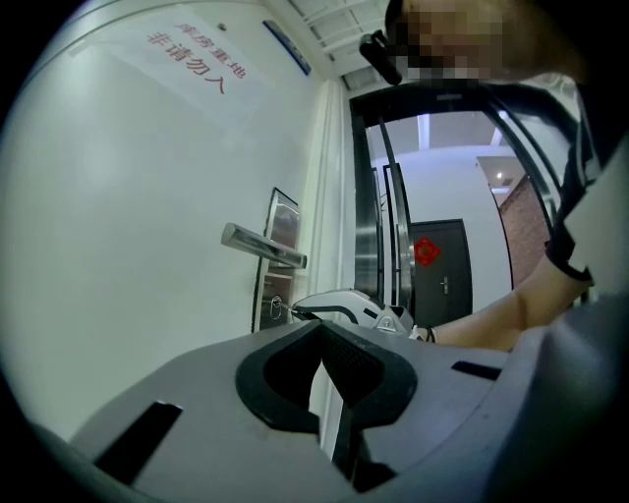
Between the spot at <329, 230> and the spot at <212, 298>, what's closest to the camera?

The spot at <212, 298>.

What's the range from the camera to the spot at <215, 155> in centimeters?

15.9 centimetres.

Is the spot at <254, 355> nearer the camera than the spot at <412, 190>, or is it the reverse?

The spot at <254, 355>.

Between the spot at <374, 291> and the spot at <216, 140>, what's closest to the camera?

The spot at <216, 140>.

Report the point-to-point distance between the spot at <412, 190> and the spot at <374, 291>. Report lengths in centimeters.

427.5 centimetres.

